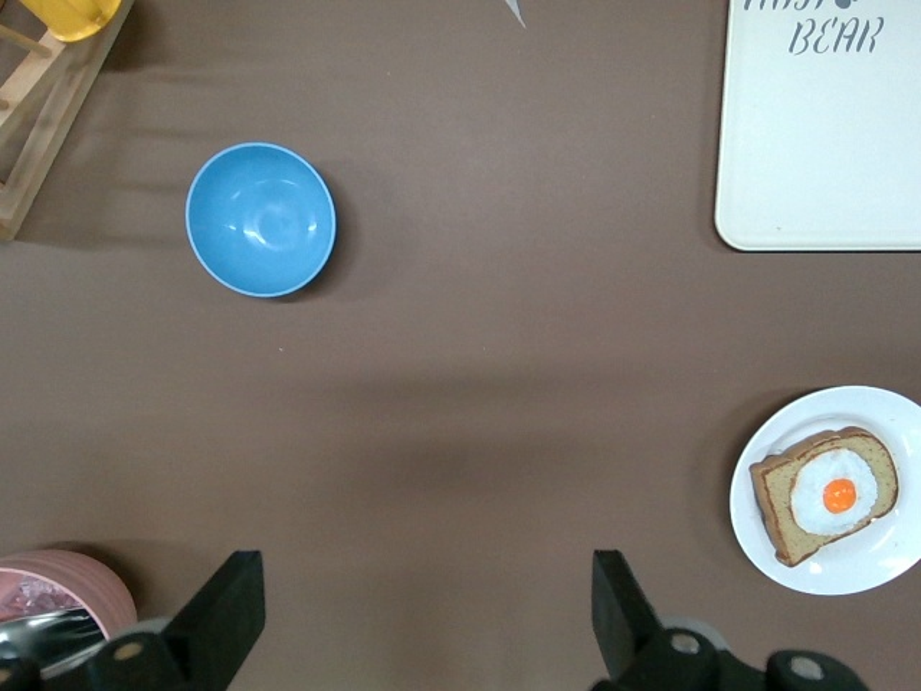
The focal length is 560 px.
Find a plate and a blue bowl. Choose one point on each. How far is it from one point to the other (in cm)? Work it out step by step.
Plate: pixel (874, 554), depth: about 57.2 cm
Blue bowl: pixel (261, 212), depth: about 53.6 cm
Difference in the image plane: about 71.0 cm
Depth difference = 57.2 - 53.6 = 3.6 cm
Straight-line distance = sqrt(difference in the image plane^2 + depth difference^2) = sqrt(71.0^2 + 3.6^2) = 71.1 cm
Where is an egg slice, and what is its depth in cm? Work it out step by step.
Location: (832, 497)
Edge pixels: (834, 449), (834, 534)
Size in the image = 534 - 449 = 85 px
Actual size: about 8.8 cm
Distance from the camera = focal length * actual size / size in the image = 560 * 8.8 / 85 = 58.0 cm
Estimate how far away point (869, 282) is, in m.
0.550
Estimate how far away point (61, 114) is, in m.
0.521
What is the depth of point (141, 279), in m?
0.560
